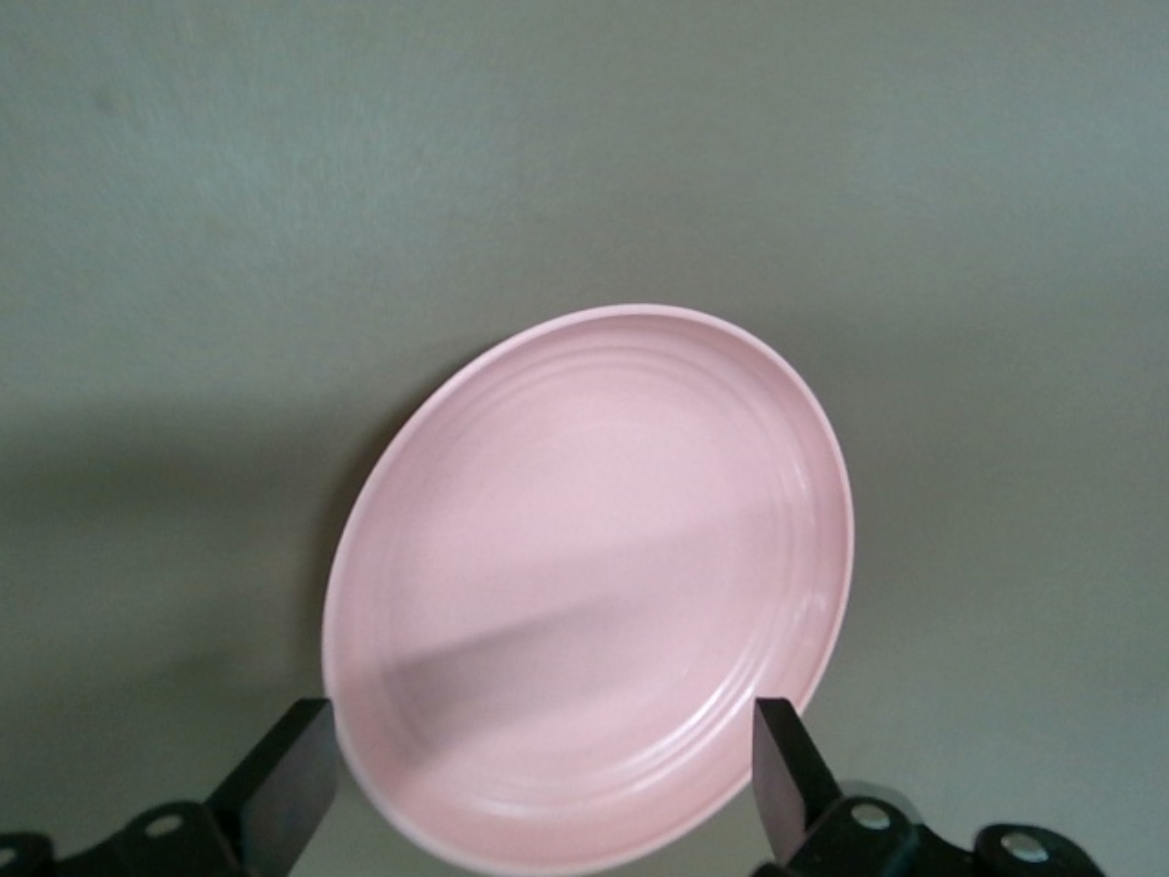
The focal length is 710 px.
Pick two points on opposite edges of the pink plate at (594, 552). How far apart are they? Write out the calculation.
Real size: about 19.3 cm
Edges: (404, 830), (768, 347)
Size in pixels = sqrt((768 - 404)^2 + (830 - 347)^2) = 605 px
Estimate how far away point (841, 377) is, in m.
0.295
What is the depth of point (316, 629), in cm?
21.6
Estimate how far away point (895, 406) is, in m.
0.313
